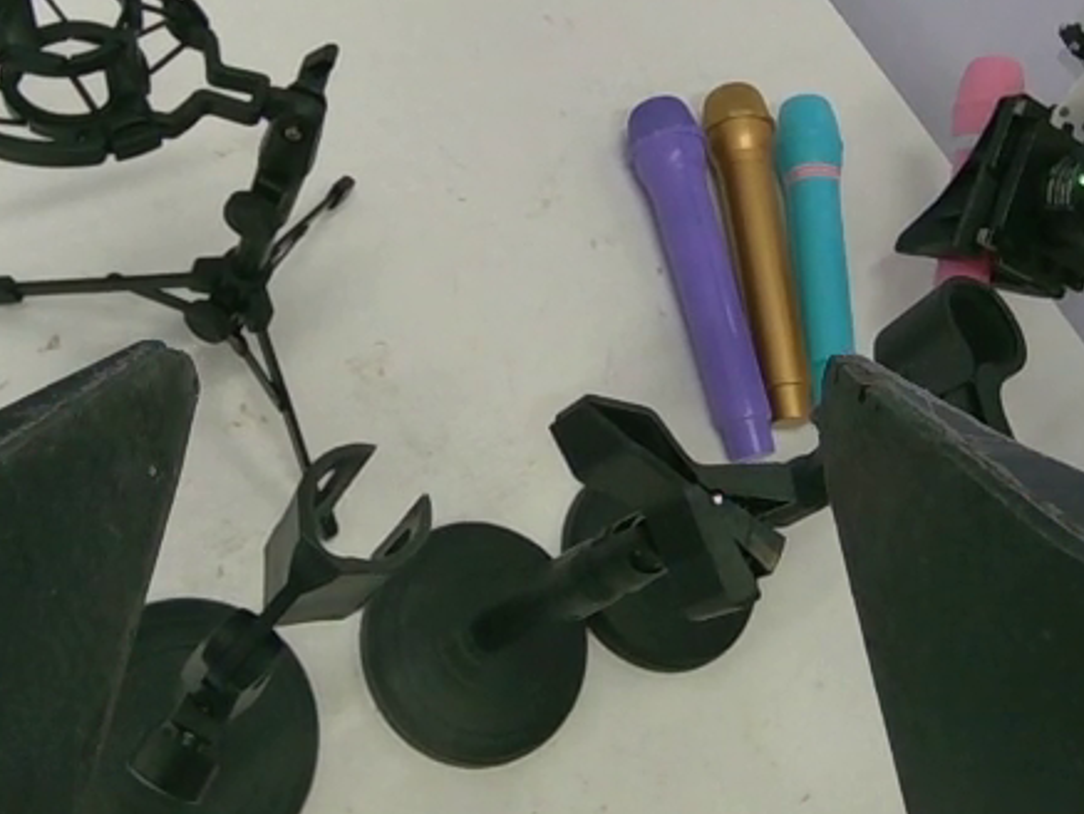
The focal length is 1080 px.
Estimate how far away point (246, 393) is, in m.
0.527
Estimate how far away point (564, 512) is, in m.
0.563
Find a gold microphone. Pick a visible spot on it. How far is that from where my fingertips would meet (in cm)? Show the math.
Where the fingertips would meet: pixel (500, 371), depth ≈ 14.9 cm
Gold microphone: pixel (737, 112), depth ≈ 71.0 cm
Ahead = object depth - fingertip depth = 71.0 - 14.9 = 56.1 cm
Right of the fingertips ≈ 13.8 cm
Down from the fingertips ≈ -10.7 cm
Straight-line distance = sqrt(ahead^2 + right^2 + down^2) = sqrt(56.1^2 + 13.8^2 + (-10.7)^2) = 58.8 cm
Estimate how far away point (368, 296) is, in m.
0.579
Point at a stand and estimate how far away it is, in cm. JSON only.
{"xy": [212, 750], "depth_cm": 32.0}
